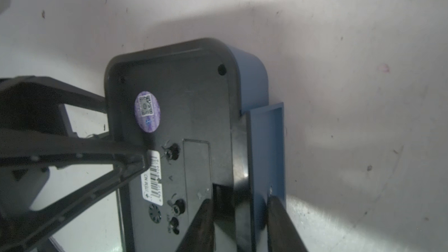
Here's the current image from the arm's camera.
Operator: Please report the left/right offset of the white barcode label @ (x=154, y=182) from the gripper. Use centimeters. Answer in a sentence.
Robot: Seen from the wrist camera, the white barcode label @ (x=154, y=182) is offset from the fingertips by 4.2 cm to the left.
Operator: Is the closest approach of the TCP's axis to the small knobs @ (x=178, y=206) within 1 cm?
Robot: No
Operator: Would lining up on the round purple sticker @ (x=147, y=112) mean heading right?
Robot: No
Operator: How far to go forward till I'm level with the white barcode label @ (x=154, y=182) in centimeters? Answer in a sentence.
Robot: Only counting the approach direction, the white barcode label @ (x=154, y=182) is forward of the fingertip plane by 1.9 cm.
